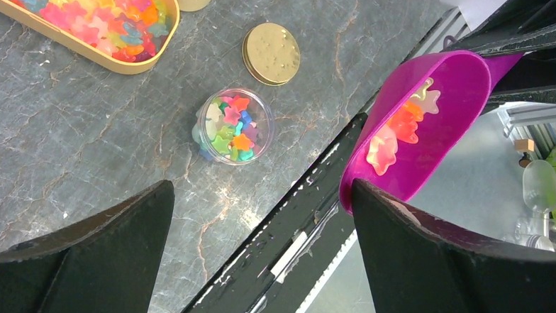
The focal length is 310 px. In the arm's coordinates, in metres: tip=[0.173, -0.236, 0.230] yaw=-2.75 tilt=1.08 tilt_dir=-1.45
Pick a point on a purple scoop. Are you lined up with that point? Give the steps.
Purple scoop: pixel (465, 74)
Spot straight below the gripper: (175, 186)
Offset right in the image ≈ 0.116 m
Offset up in the image ≈ 0.061 m
Image right, in the arm's axes = (cos(yaw), sin(yaw)) = (cos(-2.75), sin(-2.75)) = (-0.924, -0.382)
Image up, in the arm's axes = (-sin(yaw), cos(yaw)) = (0.382, -0.924)
Move = offset right · image right + offset up · image up = 0.116 · (-0.924, -0.382) + 0.061 · (0.382, -0.924) = (-0.084, -0.101) m
Goal = tip + move = (0.173, -0.236) + (-0.084, -0.101) = (0.089, -0.337) m
Distance to move = √((-0.084)² + (-0.101)²) = 0.131 m
Lined up (within 0.02 m)? 0.131 ≥ 0.02, so no
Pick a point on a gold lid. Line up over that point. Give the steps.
Gold lid: pixel (271, 49)
Spot straight below the gripper: (175, 186)
Offset right in the image ≈ 0.118 m
Offset up in the image ≈ 0.179 m
Image right, in the arm's axes = (cos(yaw), sin(yaw)) = (cos(-2.75), sin(-2.75)) = (-0.924, -0.382)
Image up, in the arm's axes = (-sin(yaw), cos(yaw)) = (0.382, -0.924)
Move = offset right · image right + offset up · image up = 0.118 · (-0.924, -0.382) + 0.179 · (0.382, -0.924) = (-0.041, -0.210) m
Goal = tip + move = (0.173, -0.236) + (-0.041, -0.210) = (0.132, -0.446) m
Distance to move = √((-0.041)² + (-0.210)²) = 0.214 m
Lined up to begin with (within 0.02 m)? 0.214 ≥ 0.02, so no
